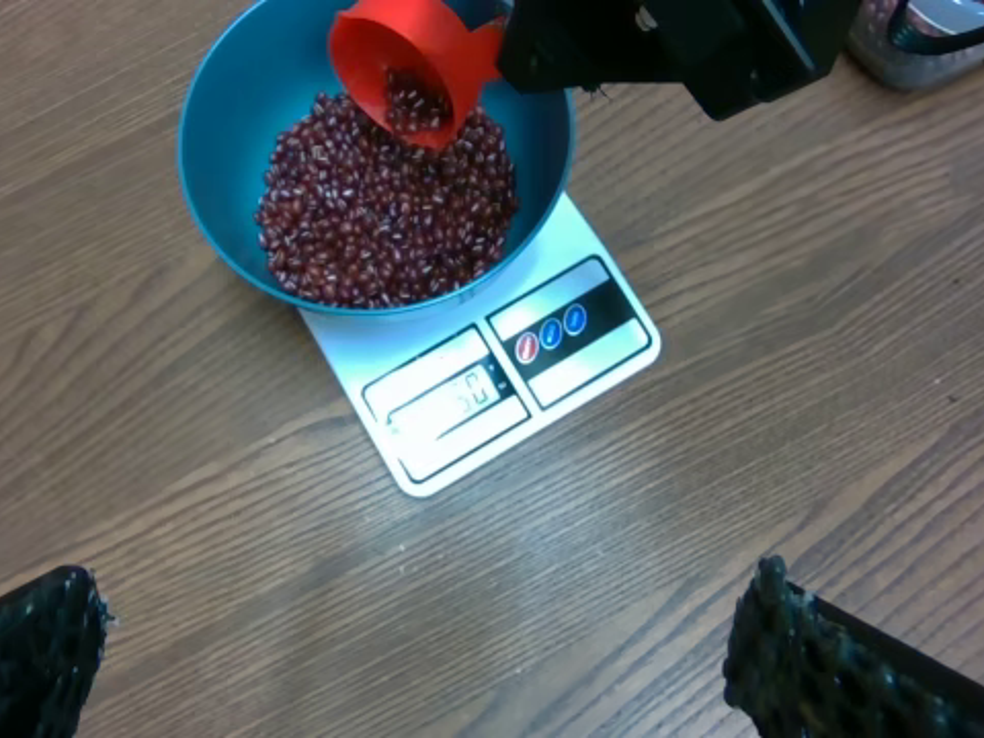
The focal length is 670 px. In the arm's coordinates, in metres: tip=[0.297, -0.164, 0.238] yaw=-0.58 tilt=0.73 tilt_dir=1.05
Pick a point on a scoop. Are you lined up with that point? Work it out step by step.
Scoop: at (394, 33)
Where the gripper would land if lowered straight down: (448, 573)
Error right in the image ≈ -0.019 m
Error up in the image ≈ 0.206 m
Image right, in the arm's axes = (cos(yaw), sin(yaw)) = (cos(-0.58), sin(-0.58)) = (0.836, -0.548)
Image up, in the arm's axes = (-sin(yaw), cos(yaw)) = (0.548, 0.836)
Move = error right × image right + error up × image up = -0.019 × (0.836, -0.548) + 0.206 × (0.548, 0.836) = (0.097, 0.183) m
New position = tip + move = (0.297, -0.164) + (0.097, 0.183) = (0.394, 0.019) m
Length of the move = √(0.097² + 0.183²) = 0.207 m
Lined up (within 0.02 m)? 0.207 ≥ 0.02, so no
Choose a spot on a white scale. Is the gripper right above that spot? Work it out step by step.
White scale: at (462, 378)
Where the gripper would land if lowered straight down: (448, 573)
Error right in the image ≈ 0.007 m
Error up in the image ≈ 0.094 m
Image right, in the arm's axes = (cos(yaw), sin(yaw)) = (cos(-0.58), sin(-0.58)) = (0.836, -0.548)
Image up, in the arm's axes = (-sin(yaw), cos(yaw)) = (0.548, 0.836)
Move = error right × image right + error up × image up = 0.007 × (0.836, -0.548) + 0.094 × (0.548, 0.836) = (0.057, 0.075) m
New position = tip + move = (0.297, -0.164) + (0.057, 0.075) = (0.354, -0.089) m
Length of the move = √(0.057² + 0.075²) = 0.094 m
Lined up (within 0.02 m)? 0.094 ≥ 0.02, so no
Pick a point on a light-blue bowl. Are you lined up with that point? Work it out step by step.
Light-blue bowl: at (263, 72)
Where the gripper would land if lowered straight down: (448, 573)
Error right in the image ≈ -0.087 m
Error up in the image ≈ 0.229 m
Image right, in the arm's axes = (cos(yaw), sin(yaw)) = (cos(-0.58), sin(-0.58)) = (0.836, -0.548)
Image up, in the arm's axes = (-sin(yaw), cos(yaw)) = (0.548, 0.836)
Move = error right × image right + error up × image up = -0.087 × (0.836, -0.548) + 0.229 × (0.548, 0.836) = (0.053, 0.239) m
New position = tip + move = (0.297, -0.164) + (0.053, 0.239) = (0.350, 0.075) m
Length of the move = √(0.053² + 0.239²) = 0.245 m
Lined up (within 0.02 m)? 0.245 ≥ 0.02, so no
